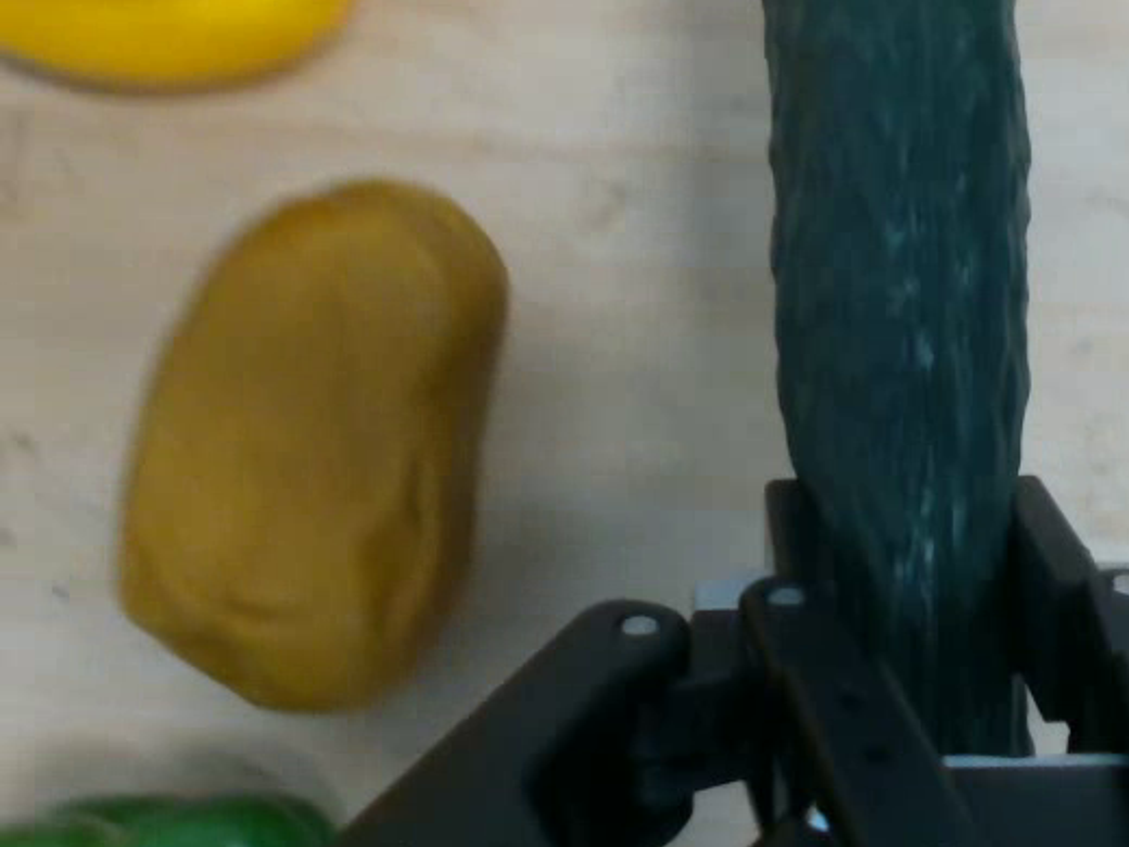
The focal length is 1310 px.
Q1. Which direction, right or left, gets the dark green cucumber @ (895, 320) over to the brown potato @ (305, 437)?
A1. Left

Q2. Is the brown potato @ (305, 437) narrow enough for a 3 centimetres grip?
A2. No

